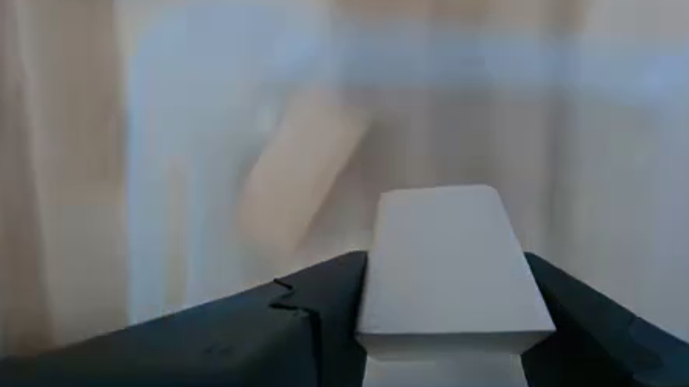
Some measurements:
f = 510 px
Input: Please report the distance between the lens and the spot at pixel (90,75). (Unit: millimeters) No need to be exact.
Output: 224 millimetres
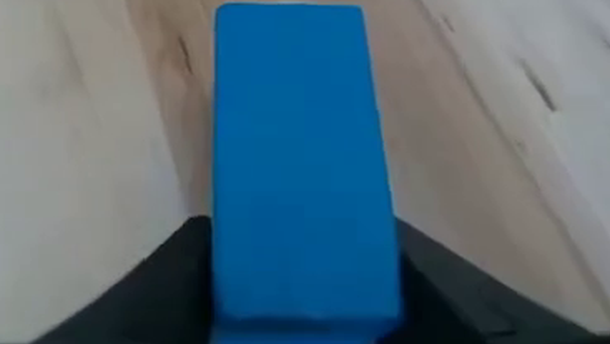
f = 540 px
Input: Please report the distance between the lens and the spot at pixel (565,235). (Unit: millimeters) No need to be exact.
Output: 125 millimetres
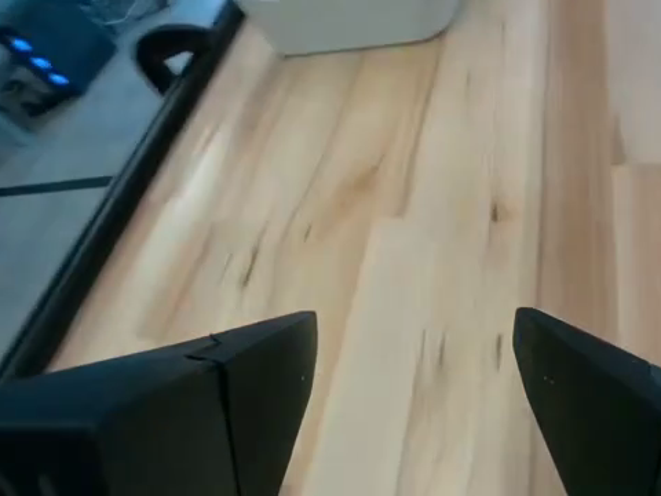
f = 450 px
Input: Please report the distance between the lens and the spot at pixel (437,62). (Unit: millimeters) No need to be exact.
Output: 324 millimetres
